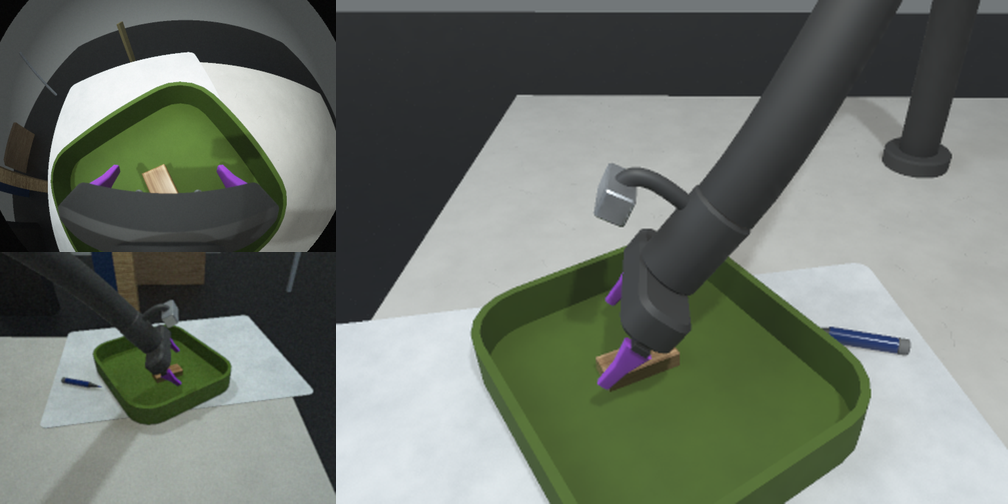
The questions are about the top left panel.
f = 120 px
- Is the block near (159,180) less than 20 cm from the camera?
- Yes
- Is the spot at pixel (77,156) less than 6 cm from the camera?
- No
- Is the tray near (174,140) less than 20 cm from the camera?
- Yes
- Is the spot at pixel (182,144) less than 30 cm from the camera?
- Yes
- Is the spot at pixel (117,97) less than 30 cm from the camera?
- Yes
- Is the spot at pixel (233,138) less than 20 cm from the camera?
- Yes
